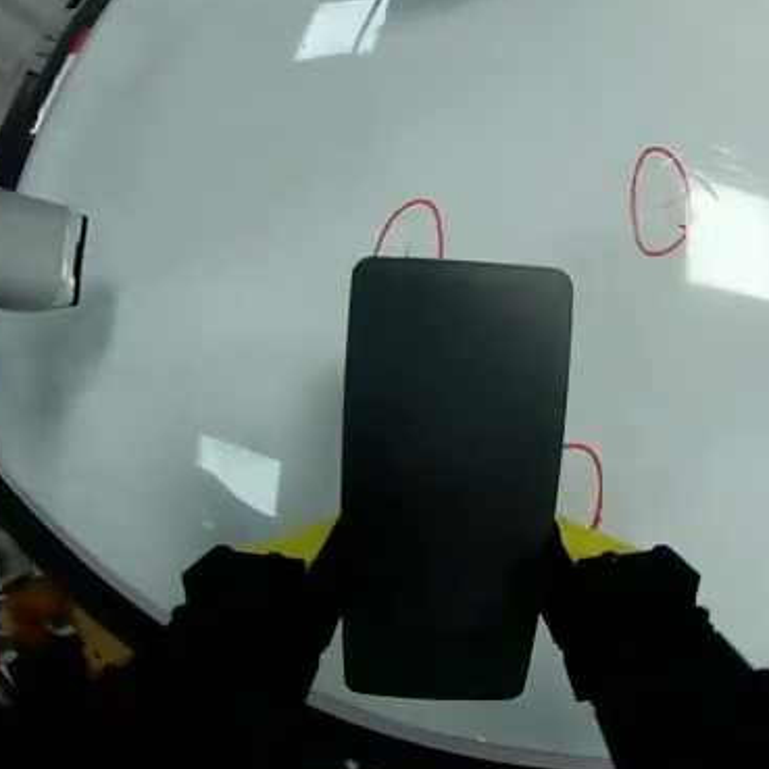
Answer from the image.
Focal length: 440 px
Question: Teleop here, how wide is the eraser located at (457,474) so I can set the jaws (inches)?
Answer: 1.8in

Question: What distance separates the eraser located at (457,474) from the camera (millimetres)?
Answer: 90mm

